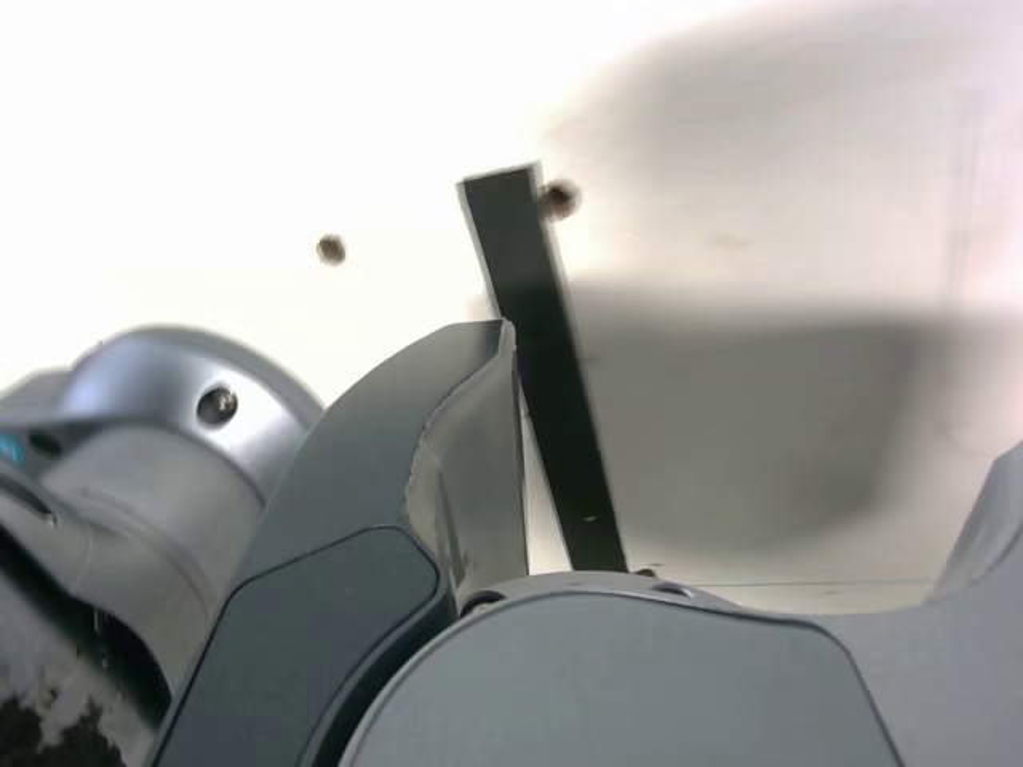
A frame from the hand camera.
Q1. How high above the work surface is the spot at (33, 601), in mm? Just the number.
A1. 88

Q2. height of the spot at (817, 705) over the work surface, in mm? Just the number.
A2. 122

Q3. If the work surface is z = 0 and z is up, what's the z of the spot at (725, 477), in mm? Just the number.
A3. 0

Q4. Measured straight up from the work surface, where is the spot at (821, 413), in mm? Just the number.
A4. 0

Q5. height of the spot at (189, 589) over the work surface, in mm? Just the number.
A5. 60

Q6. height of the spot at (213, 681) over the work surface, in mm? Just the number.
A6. 124

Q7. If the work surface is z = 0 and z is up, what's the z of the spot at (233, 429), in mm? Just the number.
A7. 18

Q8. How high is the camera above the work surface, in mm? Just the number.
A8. 153

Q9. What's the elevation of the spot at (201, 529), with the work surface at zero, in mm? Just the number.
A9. 45

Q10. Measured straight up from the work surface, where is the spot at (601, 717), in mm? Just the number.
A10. 125

